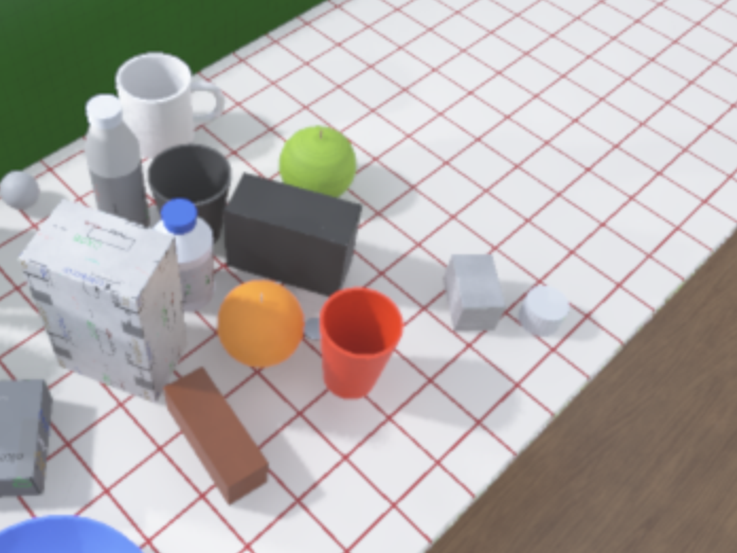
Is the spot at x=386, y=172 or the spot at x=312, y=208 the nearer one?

The spot at x=312, y=208.

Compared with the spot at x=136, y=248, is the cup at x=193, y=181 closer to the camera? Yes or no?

No.

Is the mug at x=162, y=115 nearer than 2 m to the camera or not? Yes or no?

Yes.

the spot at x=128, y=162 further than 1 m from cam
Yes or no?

No.

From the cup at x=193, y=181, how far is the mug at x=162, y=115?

0.08 m.

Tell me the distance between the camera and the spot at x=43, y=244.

0.57 m.

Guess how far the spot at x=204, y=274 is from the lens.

0.71 m.

